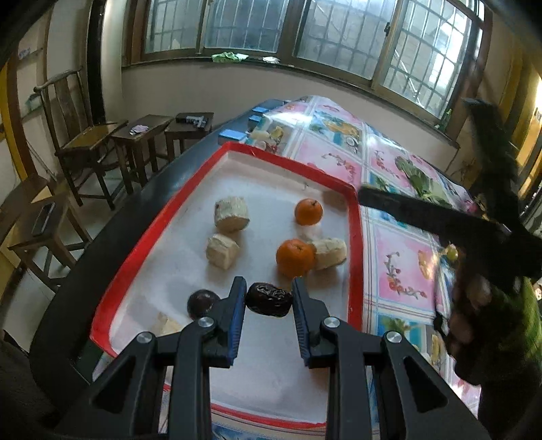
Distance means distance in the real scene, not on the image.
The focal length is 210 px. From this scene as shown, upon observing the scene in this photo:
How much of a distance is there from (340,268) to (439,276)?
196mm

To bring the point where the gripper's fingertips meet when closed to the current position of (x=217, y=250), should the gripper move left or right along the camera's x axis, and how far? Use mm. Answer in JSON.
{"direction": "left", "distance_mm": 45}

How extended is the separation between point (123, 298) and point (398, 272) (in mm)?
314

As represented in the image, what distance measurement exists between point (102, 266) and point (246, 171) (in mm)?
227

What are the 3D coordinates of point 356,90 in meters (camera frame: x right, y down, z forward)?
(0.541, -0.860, 1.002)

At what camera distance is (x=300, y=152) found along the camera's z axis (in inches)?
13.23

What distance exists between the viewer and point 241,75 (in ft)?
3.551

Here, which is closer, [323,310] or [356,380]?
[356,380]

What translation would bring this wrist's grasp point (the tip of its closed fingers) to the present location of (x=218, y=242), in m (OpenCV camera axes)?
(-0.045, -0.023, 0.051)

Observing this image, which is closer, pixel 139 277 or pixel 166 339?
pixel 166 339

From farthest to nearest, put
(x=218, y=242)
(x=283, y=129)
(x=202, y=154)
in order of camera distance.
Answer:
(x=283, y=129) → (x=202, y=154) → (x=218, y=242)

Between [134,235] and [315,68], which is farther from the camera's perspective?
[315,68]

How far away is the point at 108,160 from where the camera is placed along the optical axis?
128.9 centimetres

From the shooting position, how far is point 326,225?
259mm

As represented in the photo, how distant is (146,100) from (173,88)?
0.293m

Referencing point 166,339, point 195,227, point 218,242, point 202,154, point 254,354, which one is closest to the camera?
point 166,339

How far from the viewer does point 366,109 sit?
3.481ft

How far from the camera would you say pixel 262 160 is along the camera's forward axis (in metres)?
0.294

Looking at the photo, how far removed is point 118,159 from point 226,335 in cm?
142.5

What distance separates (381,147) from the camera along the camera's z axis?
0.433 m

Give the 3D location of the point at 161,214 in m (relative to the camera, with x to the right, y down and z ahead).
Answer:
(-0.104, -0.014, 0.183)

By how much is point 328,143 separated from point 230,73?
1171mm

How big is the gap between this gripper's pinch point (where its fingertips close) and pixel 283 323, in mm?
63

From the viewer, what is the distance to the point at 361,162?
37.5 centimetres

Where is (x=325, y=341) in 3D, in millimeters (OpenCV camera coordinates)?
(22, 45, 73)

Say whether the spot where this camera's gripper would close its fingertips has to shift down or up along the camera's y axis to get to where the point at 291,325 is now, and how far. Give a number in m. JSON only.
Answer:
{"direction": "down", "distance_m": 0.050}

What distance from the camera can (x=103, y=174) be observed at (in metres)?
1.302
